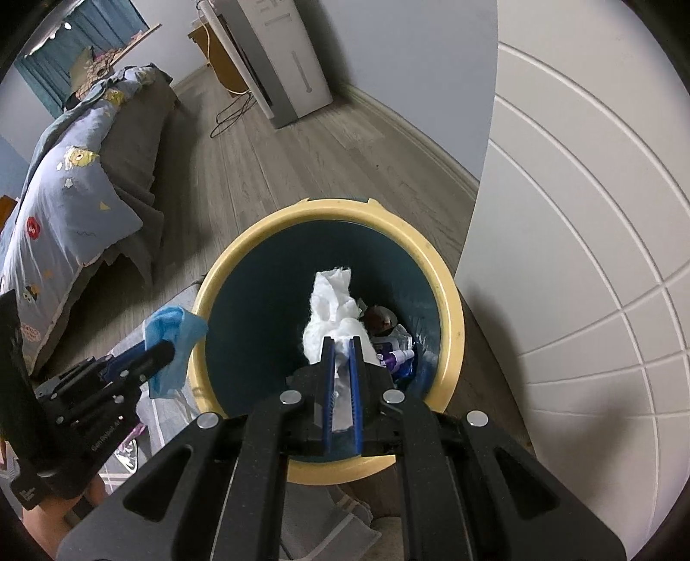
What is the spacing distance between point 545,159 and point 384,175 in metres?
0.50

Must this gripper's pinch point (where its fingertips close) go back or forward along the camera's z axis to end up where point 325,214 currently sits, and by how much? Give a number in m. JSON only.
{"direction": "forward", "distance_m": 0.126}

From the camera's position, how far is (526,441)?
0.31 metres

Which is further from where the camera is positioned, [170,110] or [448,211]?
[170,110]

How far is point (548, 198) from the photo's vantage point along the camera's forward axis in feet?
0.46

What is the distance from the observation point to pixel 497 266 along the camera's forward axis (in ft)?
0.86

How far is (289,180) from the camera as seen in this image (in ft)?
2.21

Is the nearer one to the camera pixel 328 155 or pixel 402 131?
pixel 402 131

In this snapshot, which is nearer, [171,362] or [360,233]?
[171,362]

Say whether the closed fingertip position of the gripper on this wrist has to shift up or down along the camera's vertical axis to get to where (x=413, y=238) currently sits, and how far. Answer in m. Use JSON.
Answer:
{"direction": "up", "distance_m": 0.074}

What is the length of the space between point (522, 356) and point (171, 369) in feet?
1.26

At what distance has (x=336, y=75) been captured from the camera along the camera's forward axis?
0.73 meters

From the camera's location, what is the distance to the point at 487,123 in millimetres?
315

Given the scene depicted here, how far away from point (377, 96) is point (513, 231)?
24.01 inches

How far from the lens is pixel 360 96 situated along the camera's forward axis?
668 millimetres

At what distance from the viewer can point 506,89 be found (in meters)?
0.12

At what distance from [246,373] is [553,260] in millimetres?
336

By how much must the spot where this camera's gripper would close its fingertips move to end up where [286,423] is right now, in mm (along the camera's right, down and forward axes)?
(-17, 5, -60)

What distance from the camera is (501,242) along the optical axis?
0.765 ft

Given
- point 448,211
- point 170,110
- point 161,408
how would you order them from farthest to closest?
point 170,110 → point 448,211 → point 161,408

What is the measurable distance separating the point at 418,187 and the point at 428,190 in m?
0.03

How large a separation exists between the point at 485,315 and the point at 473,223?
15.3cm

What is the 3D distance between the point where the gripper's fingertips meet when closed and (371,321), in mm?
271

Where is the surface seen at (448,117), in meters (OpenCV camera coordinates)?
(0.200, -0.309, 0.397)

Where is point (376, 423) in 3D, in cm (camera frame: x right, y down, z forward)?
(1.0, 4.1, 7.0)

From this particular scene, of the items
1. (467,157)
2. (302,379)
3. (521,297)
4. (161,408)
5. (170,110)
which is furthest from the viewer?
(170,110)

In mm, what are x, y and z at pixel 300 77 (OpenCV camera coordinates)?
(-135, -663, 665)
